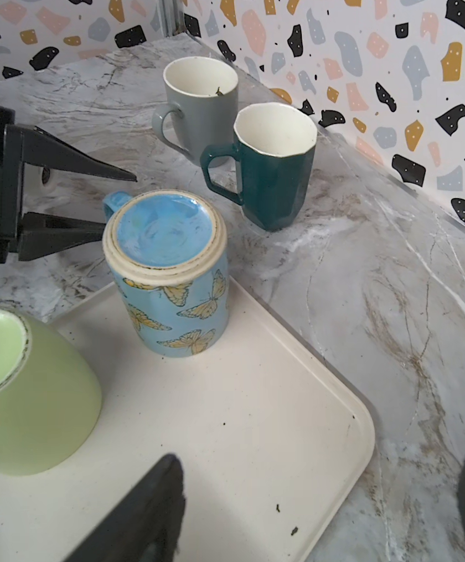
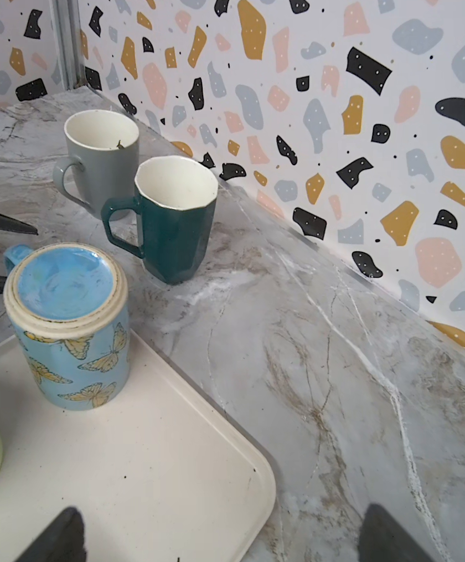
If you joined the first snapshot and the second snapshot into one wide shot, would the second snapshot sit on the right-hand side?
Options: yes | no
yes
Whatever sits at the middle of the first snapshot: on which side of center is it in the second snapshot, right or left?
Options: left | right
left
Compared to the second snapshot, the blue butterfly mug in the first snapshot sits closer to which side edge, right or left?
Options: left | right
right
